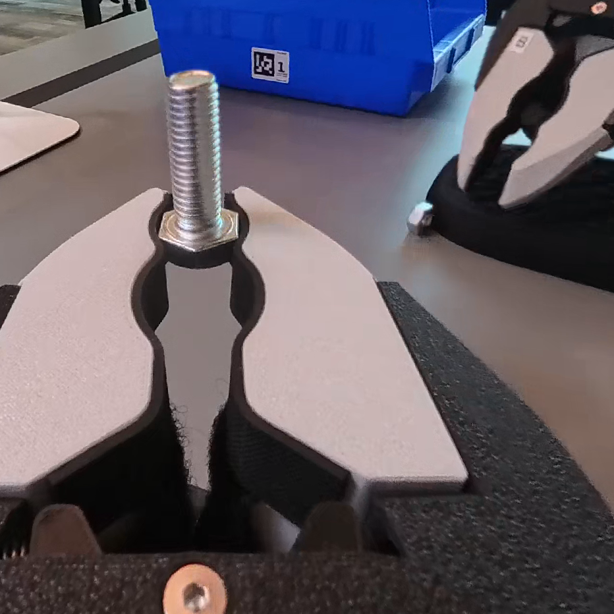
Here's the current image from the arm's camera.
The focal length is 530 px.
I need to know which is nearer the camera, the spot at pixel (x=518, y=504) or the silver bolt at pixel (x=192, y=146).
the spot at pixel (x=518, y=504)
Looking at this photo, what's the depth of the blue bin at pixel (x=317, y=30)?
44.2 centimeters
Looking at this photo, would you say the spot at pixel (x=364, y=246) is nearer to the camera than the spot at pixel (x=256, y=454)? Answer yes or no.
no
